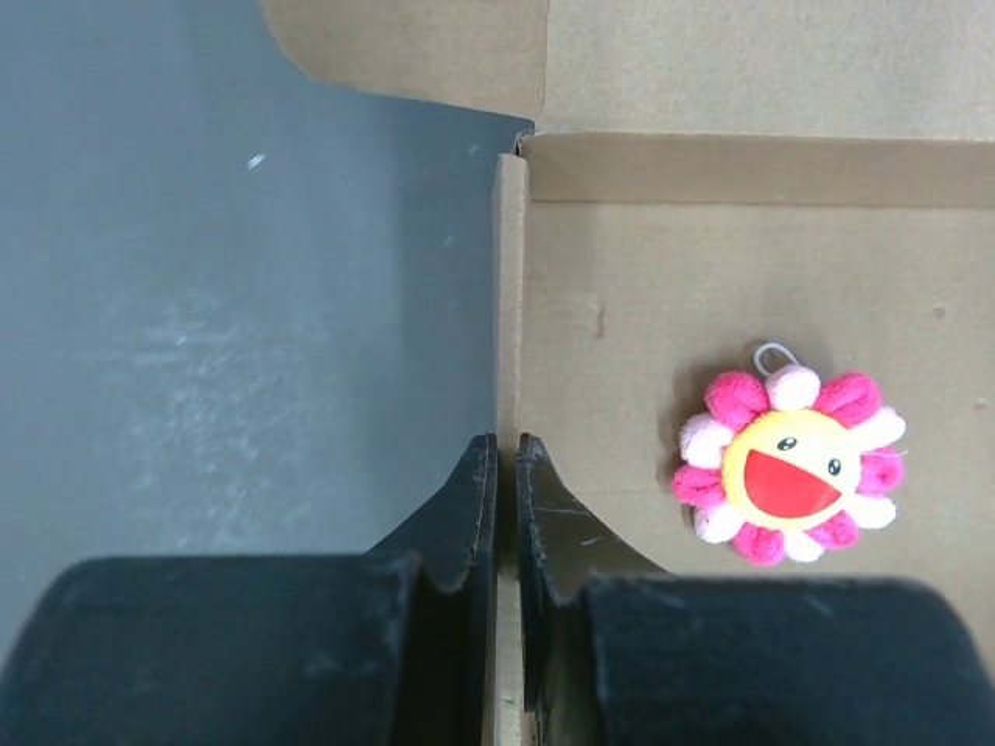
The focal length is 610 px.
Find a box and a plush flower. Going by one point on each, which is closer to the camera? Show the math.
Box: at (740, 174), depth ~ 15.2 cm
Plush flower: at (789, 470), depth ~ 17.7 cm
Depths: 15.2 < 17.7
Closer to the camera: box
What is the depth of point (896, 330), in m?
0.193
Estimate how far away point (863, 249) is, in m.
0.188
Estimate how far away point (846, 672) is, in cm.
3.0
